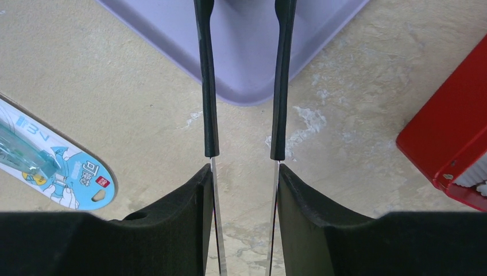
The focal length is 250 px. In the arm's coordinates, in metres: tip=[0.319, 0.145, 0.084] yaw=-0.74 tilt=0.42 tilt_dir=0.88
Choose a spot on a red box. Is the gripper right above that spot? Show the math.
Red box: at (441, 139)
Going straight down, the gripper lands at: (248, 121)
Error right in the picture ≈ 0.141 m
Error up in the picture ≈ 0.001 m
Picture right, in the arm's axes = (cos(yaw), sin(yaw)) = (cos(-0.74), sin(-0.74)) = (0.738, -0.674)
Picture up, in the arm's axes = (-sin(yaw), cos(yaw)) = (0.674, 0.738)
Move = error right * picture right + error up * picture up = 0.141 * (0.738, -0.674) + 0.001 * (0.674, 0.738) = (0.105, -0.094) m
Target = tip + move = (0.319, 0.145) + (0.105, -0.094) = (0.424, 0.051) m
Length of the move = sqrt(0.105^2 + (-0.094)^2) = 0.141 m
Lined up (within 0.02 m)? 0.141 >= 0.02, so no
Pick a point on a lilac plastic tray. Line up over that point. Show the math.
Lilac plastic tray: at (161, 19)
Going straight down, the gripper lands at: (248, 121)
Error right in the picture ≈ -0.060 m
Error up in the picture ≈ 0.078 m
Picture right, in the arm's axes = (cos(yaw), sin(yaw)) = (cos(-0.74), sin(-0.74)) = (0.738, -0.674)
Picture up, in the arm's axes = (-sin(yaw), cos(yaw)) = (0.674, 0.738)
Move = error right * picture right + error up * picture up = -0.060 * (0.738, -0.674) + 0.078 * (0.674, 0.738) = (0.008, 0.098) m
Target = tip + move = (0.319, 0.145) + (0.008, 0.098) = (0.327, 0.243) m
Length of the move = sqrt(0.008^2 + 0.098^2) = 0.098 m
Lined up before the move (within 0.02 m)? 0.098 >= 0.02, so no
